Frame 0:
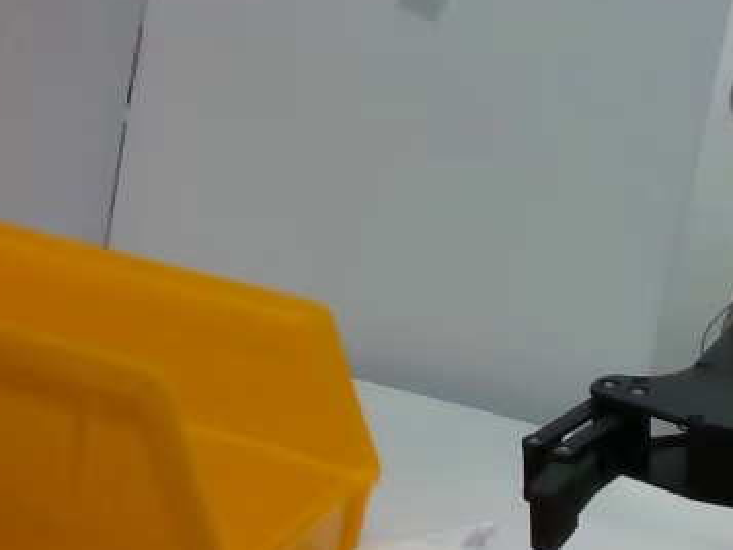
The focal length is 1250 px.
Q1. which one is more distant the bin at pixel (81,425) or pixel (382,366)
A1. pixel (382,366)

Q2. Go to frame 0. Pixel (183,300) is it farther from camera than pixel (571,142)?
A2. no

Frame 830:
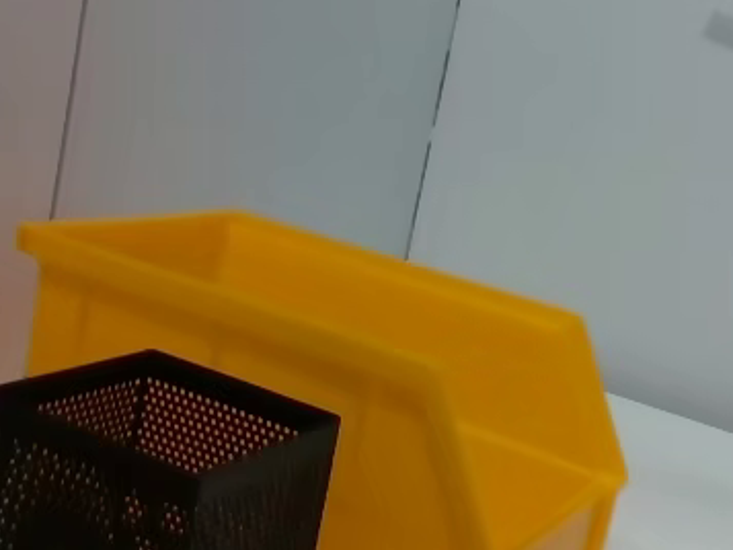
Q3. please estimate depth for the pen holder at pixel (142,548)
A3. around 316 millimeters

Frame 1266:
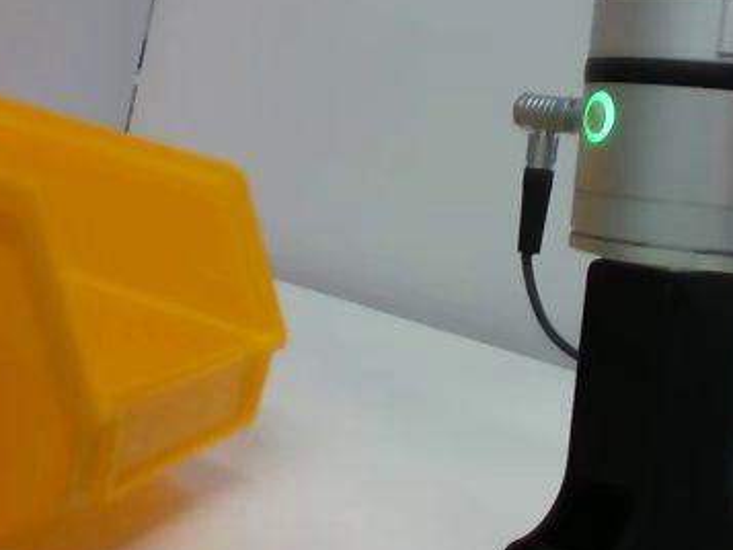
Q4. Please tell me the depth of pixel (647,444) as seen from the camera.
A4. around 292 millimeters

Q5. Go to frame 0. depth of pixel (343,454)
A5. around 495 millimeters

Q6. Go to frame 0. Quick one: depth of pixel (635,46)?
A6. around 822 millimeters

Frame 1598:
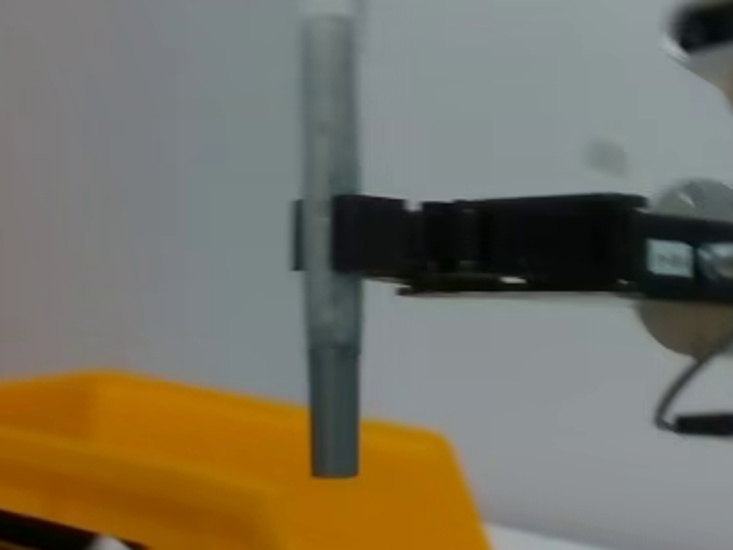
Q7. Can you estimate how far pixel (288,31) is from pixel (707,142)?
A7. around 294 millimeters

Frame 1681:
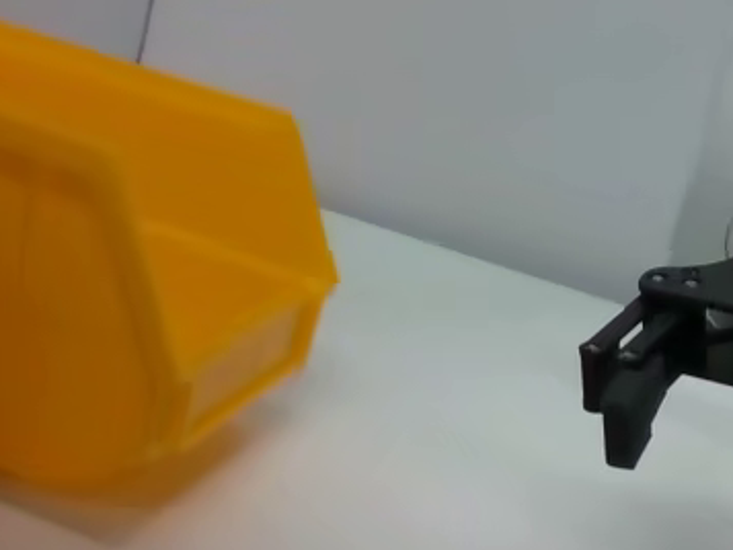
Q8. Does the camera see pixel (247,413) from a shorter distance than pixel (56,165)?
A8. no

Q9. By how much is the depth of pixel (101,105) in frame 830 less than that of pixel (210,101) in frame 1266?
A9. 291 millimeters

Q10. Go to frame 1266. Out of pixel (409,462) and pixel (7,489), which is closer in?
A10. pixel (7,489)

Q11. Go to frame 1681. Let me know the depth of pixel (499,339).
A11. around 684 millimeters

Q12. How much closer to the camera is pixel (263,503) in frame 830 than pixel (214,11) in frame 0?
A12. 540 millimeters

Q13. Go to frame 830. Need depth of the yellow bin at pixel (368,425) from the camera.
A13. around 419 millimeters

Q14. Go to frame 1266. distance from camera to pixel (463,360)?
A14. around 772 millimeters

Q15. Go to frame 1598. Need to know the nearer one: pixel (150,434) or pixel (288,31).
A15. pixel (150,434)

